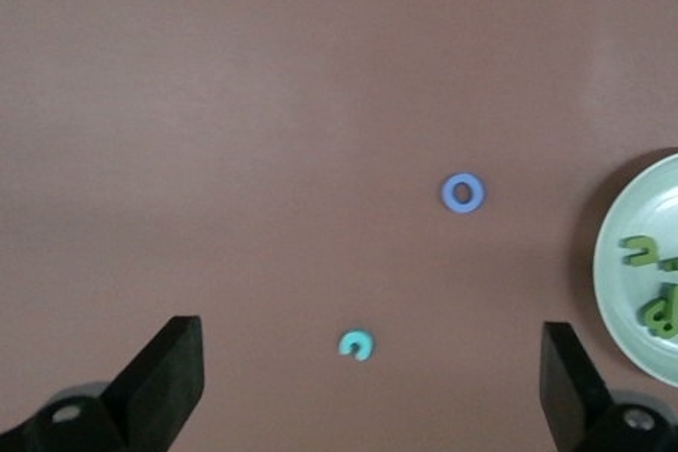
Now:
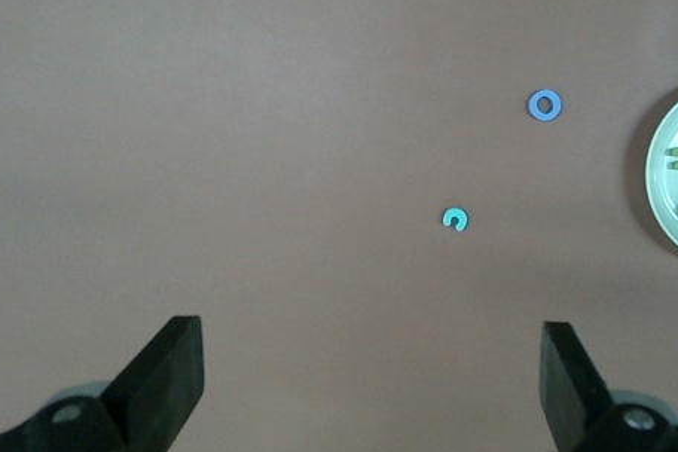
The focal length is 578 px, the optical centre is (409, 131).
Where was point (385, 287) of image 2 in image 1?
[272, 436]
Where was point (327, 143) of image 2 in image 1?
[189, 254]
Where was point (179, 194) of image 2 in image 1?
out of view
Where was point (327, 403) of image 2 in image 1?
out of view
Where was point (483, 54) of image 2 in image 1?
[382, 131]
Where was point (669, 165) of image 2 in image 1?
[624, 260]
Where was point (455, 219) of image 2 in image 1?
[356, 345]
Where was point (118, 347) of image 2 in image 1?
out of view
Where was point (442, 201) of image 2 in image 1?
[338, 323]
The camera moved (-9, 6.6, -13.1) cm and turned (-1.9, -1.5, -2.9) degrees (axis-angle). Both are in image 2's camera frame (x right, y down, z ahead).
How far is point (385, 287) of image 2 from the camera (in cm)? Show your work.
In image 1: (272, 436)
Lens distortion: small
Without the rotation = (272, 436) rotated by (1.9, 1.5, 2.9) degrees = (276, 403)
Parallax in y = 403 − 287 = 116 px
Pixels from centre = 403 − 131 = 272 px
Depth = (focal length × move down − pixels from centre × move ahead) / parallax = (578 × 6.6 − 272 × (-13.1)) / 116 = (3814.8 − (-3563.2)) / 116 = 7378 / 116 = 63.6 cm
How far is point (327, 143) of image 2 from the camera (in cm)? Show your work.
In image 1: (189, 254)
Lens distortion: small
Without the rotation = (189, 254) rotated by (1.9, 1.5, 2.9) degrees = (202, 222)
Parallax in x = 202 − 327 = -125 px
Pixels from centre = 202 − 409 = -207 px
Depth = (focal length × move right − pixels from centre × move ahead) / parallax = (578 × (-9) − (-207) × (-13.1)) / (-125) = (-5202 − 2711.7) / (-125) = -7913.7 / (-125) = 63.3 cm
